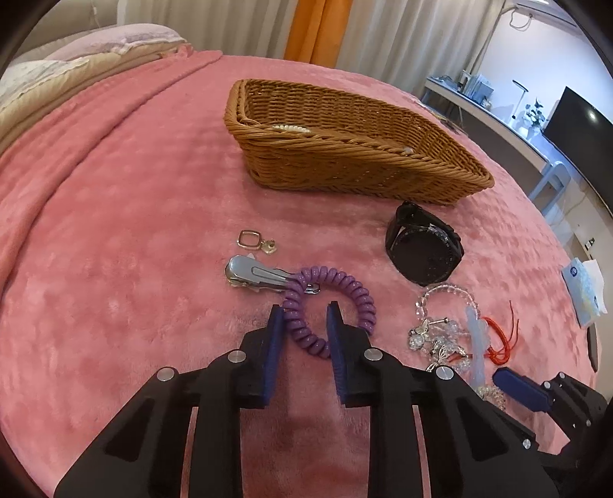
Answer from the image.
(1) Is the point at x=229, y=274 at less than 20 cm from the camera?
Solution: yep
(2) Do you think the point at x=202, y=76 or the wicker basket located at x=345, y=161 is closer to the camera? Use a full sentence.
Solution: Of the wicker basket located at x=345, y=161 and the point at x=202, y=76, the one nearer the lens is the wicker basket located at x=345, y=161.
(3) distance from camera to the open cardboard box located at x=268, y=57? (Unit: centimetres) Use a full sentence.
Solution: No open cardboard box in view, so I can't say.
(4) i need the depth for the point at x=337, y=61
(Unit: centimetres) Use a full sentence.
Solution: Judging by eye, the point at x=337, y=61 is 142 cm from the camera.
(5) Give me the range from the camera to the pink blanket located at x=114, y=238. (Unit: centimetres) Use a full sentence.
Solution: From the viewpoint of this photo, the pink blanket located at x=114, y=238 is 12 cm away.
